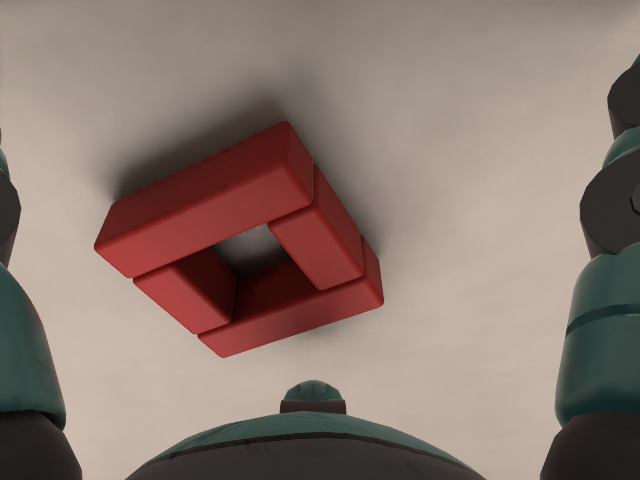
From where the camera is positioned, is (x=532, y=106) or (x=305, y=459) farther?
(x=532, y=106)

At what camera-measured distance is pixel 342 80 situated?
0.125m

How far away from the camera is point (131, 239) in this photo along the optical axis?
13.4 cm

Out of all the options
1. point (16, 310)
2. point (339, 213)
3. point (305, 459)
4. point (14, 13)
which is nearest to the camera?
point (305, 459)

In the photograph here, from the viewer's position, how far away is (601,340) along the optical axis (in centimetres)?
6.3

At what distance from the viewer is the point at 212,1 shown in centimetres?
11.2

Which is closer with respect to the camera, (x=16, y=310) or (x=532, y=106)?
(x=16, y=310)

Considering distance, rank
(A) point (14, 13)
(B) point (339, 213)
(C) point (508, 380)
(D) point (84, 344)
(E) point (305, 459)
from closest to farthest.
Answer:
(E) point (305, 459) < (A) point (14, 13) < (B) point (339, 213) < (D) point (84, 344) < (C) point (508, 380)

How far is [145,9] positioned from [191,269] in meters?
0.069

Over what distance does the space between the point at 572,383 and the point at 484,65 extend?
84mm

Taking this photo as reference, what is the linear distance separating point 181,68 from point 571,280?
0.463 ft

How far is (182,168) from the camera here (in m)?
0.143

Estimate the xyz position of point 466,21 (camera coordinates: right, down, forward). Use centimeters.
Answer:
(3.3, -4.9, 11.6)

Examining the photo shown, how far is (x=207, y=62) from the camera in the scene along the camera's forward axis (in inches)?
4.80

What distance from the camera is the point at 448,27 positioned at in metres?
0.117

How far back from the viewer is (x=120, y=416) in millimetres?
239

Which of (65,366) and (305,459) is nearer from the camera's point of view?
(305,459)

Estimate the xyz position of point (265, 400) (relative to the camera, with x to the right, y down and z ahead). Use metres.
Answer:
(-0.024, 0.072, 0.230)

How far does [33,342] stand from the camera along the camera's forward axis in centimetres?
6.5

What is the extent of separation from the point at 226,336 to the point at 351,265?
0.050 metres

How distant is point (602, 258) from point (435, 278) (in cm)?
10.4

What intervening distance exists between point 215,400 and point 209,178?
13.4 centimetres

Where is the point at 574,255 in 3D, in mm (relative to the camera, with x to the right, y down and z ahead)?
(83, 5, 168)
